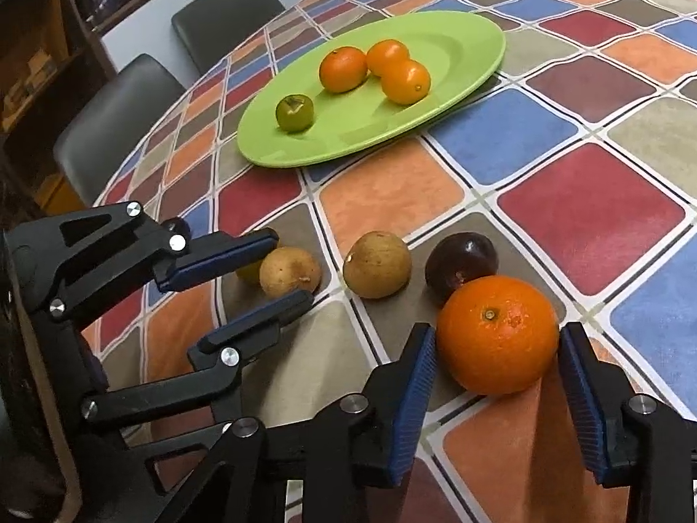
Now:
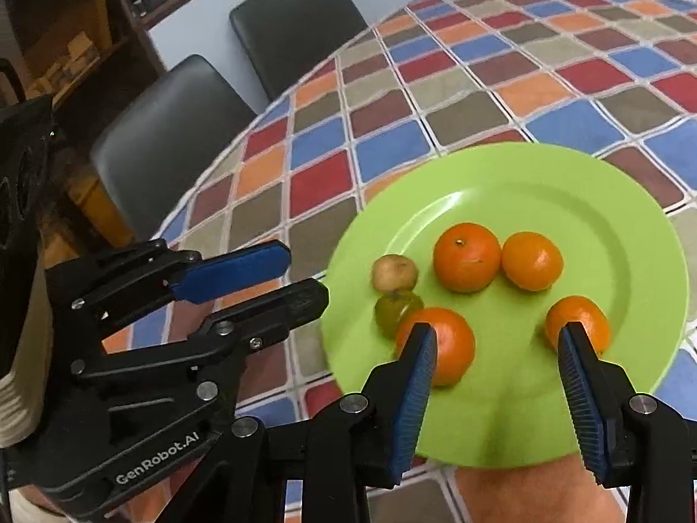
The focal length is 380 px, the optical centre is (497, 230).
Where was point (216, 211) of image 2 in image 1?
[166, 137]
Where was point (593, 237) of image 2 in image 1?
[439, 50]
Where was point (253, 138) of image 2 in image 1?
[197, 90]
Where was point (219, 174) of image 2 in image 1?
[169, 119]
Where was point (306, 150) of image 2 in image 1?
[238, 79]
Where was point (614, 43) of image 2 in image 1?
out of view
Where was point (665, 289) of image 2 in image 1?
[487, 52]
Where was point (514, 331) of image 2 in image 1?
[373, 103]
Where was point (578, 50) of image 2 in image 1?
out of view
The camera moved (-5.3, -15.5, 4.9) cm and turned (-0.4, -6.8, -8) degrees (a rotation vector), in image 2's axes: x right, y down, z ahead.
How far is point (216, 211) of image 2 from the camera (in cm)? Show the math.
In image 1: (166, 137)
Lens distortion: too large to triangulate
Depth ≈ 33.0 cm
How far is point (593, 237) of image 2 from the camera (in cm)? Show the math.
In image 1: (439, 50)
Lens distortion: too large to triangulate
Depth ≈ 23.4 cm
